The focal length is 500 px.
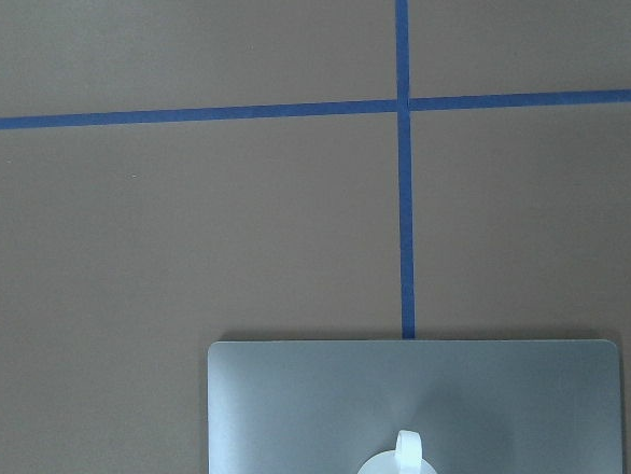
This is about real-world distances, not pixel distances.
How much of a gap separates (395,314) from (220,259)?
145mm

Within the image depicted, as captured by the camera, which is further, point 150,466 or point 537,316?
point 150,466

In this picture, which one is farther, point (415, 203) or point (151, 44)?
point (151, 44)

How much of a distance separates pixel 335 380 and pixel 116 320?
184 millimetres

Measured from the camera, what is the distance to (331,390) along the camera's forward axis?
0.380 metres

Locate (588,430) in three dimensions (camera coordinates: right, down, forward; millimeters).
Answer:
(195, 138, 358)

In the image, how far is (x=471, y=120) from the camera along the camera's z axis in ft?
1.263

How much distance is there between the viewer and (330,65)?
0.398 metres

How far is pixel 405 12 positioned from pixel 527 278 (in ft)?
0.742

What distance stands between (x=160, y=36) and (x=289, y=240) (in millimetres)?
201

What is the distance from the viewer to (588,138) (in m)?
0.375

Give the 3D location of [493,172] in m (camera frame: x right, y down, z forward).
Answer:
(0.136, -0.049, 0.382)

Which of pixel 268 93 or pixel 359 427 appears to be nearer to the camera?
pixel 359 427

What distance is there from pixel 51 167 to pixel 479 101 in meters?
0.353

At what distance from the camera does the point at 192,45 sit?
1.346ft

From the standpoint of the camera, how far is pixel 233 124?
0.405m

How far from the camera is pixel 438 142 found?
0.387 metres

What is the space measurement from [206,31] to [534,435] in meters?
0.401

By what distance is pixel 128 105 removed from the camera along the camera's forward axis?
41.4 centimetres

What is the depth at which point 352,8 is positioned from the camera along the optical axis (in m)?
0.397

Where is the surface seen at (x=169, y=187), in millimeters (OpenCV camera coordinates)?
(-119, -40, 408)
